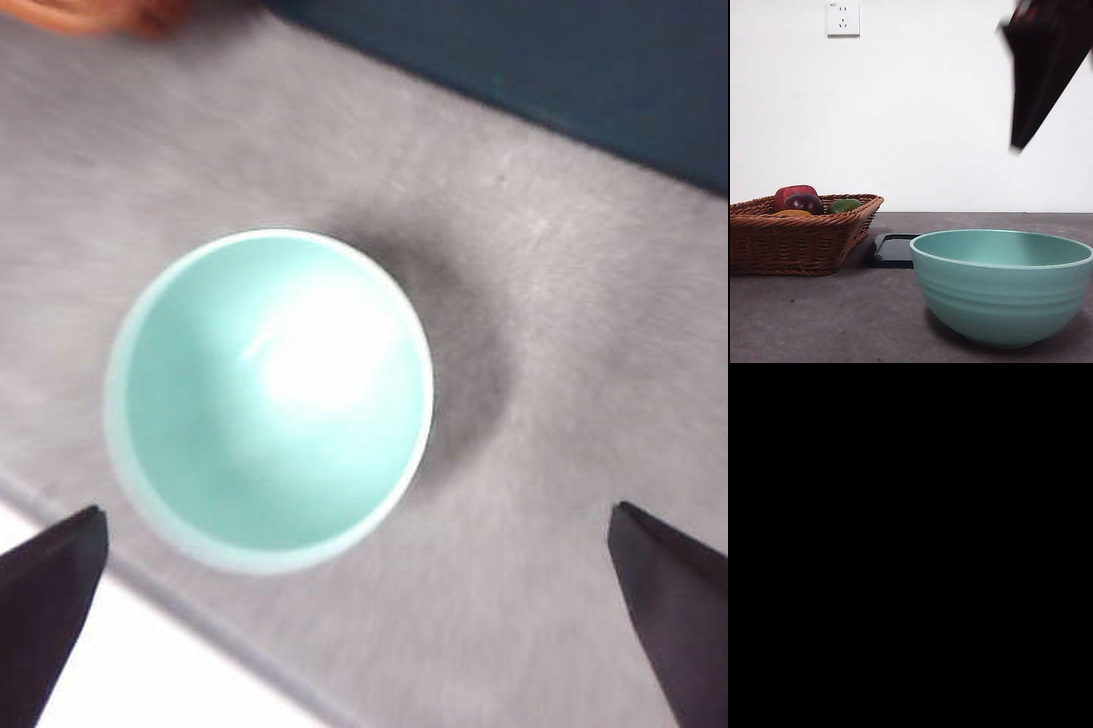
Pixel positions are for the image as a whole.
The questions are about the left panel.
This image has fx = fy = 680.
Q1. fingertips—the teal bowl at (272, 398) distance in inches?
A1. 6.9 inches

